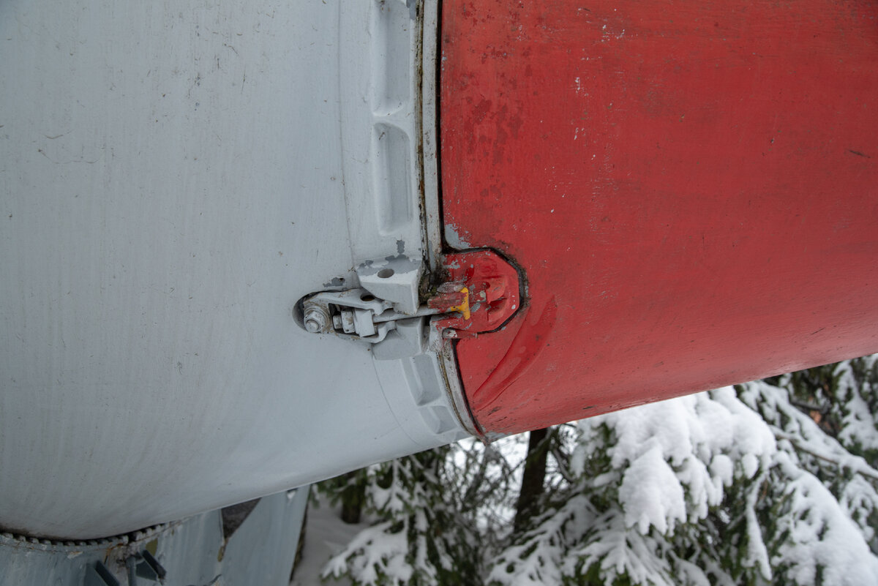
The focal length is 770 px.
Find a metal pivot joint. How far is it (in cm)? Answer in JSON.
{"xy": [411, 312], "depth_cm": 117.7}
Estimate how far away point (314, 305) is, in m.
1.20
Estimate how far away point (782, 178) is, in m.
1.26
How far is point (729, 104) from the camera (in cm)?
121.2
